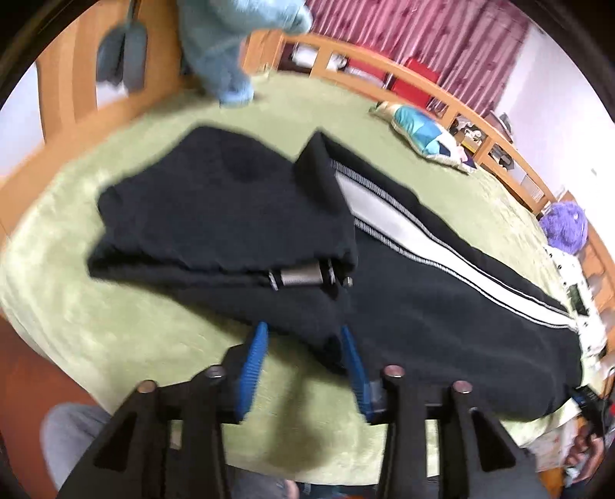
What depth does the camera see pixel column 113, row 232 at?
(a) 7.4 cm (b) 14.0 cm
(b) 14.0 cm
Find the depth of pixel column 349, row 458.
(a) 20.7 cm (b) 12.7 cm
(b) 12.7 cm
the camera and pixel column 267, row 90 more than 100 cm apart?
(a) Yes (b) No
(b) No
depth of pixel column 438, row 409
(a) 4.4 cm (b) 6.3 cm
(b) 6.3 cm
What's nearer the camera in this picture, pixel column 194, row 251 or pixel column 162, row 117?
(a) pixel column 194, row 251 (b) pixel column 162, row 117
(a) pixel column 194, row 251
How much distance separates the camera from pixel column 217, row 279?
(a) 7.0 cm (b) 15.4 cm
(b) 15.4 cm
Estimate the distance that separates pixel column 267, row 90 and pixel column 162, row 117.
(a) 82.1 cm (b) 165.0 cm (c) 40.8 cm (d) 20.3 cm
(c) 40.8 cm
